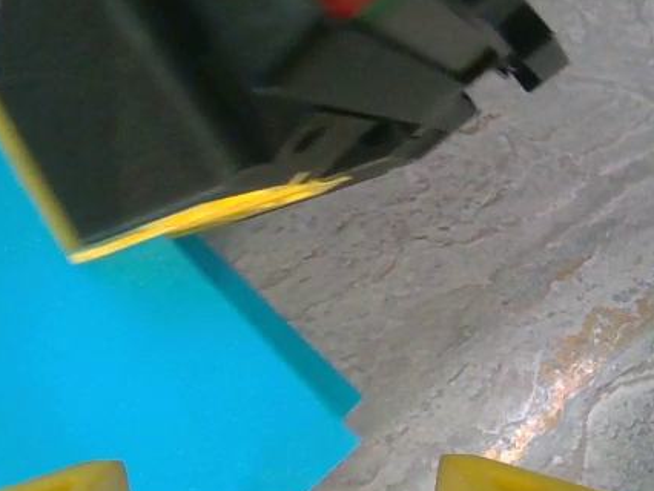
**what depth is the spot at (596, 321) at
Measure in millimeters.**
168 millimeters

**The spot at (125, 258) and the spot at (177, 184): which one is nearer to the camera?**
The spot at (177, 184)

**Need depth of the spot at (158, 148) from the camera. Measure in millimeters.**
84 millimeters

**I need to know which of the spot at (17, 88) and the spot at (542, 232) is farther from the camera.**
The spot at (542, 232)

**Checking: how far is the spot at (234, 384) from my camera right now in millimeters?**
116 millimeters

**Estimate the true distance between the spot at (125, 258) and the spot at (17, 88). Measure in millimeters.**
41 millimeters

